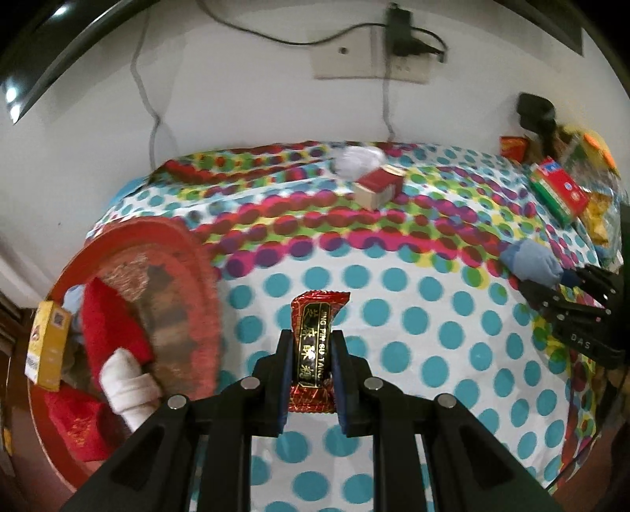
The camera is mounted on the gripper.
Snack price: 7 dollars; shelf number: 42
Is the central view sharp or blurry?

Fairly sharp

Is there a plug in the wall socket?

Yes, a black plug is in the wall socket.

What's the range from the camera to the red cloth at (x=106, y=319)?

0.15 metres

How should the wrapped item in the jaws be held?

Grip it gently by its sides so the wrapper doesn't tear and the contents aren't crushed.

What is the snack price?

7 dollars

From this vantage point, how far off is the spot at pixel (x=115, y=208)?

0.29 metres

How far would I have to move to get from the white rolled sock at (x=126, y=390) to the red cloth at (x=106, y=319) in a straight line?

0.07 metres

How far off is the dotted tablecloth at (x=414, y=322) from whoever took this picture?

0.18 metres

